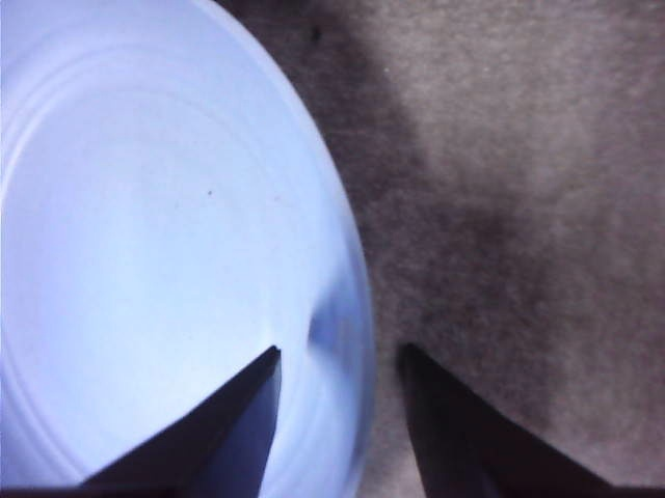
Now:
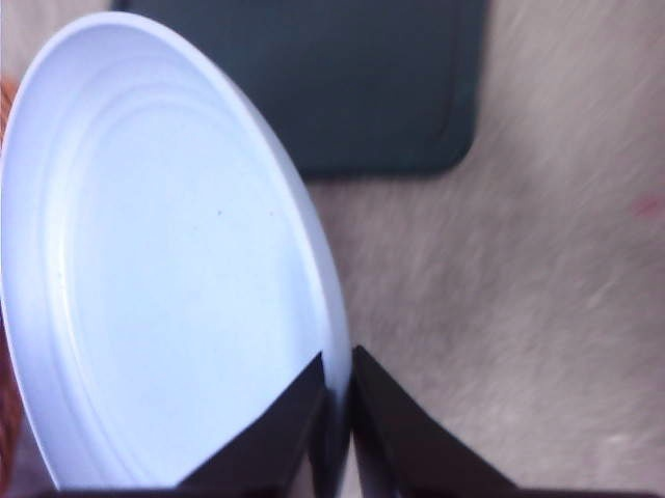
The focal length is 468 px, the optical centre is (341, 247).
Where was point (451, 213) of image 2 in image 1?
[646, 63]
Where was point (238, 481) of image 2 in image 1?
on the gripper
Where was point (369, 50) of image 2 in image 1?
out of view
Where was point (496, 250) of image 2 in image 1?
out of view
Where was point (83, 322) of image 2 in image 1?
out of view
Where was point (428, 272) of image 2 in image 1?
[564, 199]
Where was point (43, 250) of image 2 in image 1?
out of view
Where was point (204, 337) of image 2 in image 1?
out of view
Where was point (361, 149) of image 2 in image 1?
out of view
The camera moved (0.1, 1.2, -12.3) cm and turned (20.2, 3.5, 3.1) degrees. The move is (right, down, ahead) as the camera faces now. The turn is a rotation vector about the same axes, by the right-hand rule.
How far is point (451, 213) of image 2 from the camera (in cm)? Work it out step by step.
In image 1: (646, 63)
Lens distortion: small
With the camera's turn undone = (646, 63) rotated by (-20.2, -3.5, -3.1) degrees = (582, 226)
Shift in x = 582 - 451 = 131 px
Pixels from centre = 582 - 341 = 241 px
Depth = (focal length * move right - pixels from centre * move ahead) / shift = (468 * 0.1 - 241 * (-12.3)) / 131 = (46.8 - (-2964.3)) / 131 = 3011.1 / 131 = 23.0 cm
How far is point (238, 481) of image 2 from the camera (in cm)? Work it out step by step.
In image 1: it moves with the camera, so can't triangulate
Depth by eye ~ 6.7 cm
